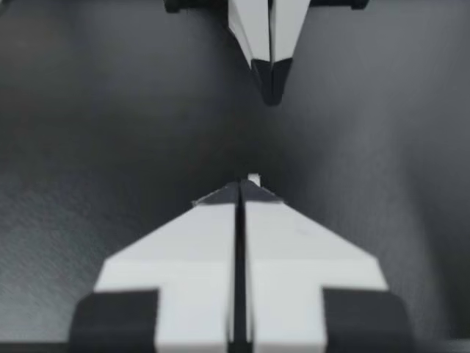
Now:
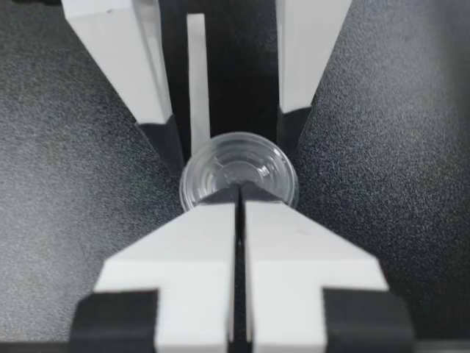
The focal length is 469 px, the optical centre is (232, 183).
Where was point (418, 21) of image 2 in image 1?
[398, 183]
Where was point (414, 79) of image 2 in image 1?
[396, 216]
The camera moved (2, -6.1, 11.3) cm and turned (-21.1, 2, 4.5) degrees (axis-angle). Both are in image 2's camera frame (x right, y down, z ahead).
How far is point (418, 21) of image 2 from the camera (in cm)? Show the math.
Same point in image 1: (398, 183)
Lens distortion: small
With the camera's turn undone = (398, 183) rotated by (21.1, -2, -4.5) degrees = (384, -11)
Shift in x = 384 - 418 = -34 px
Pixels from centre = 384 - 232 = 152 px
Depth = (focal length · move right - pixels from centre · move ahead) / shift = (469 · 2 - 152 · 11.3) / (-34) = (938 - 1717.6) / (-34) = -779.6 / (-34) = 22.9 cm
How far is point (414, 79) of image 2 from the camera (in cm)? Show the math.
Same point in image 1: (396, 216)
Lens distortion: small
With the camera's turn undone = (396, 216) rotated by (21.1, -2, -4.5) degrees = (380, 27)
Shift in y = 27 - 79 = -52 px
Pixels from centre = 27 - 183 = -156 px
Depth = (focal length · move down - pixels from centre · move ahead) / shift = (469 · (-6.1) - (-156) · 11.3) / (-52) = (-2860.9 - (-1762.8)) / (-52) = -1098.1 / (-52) = 21.1 cm
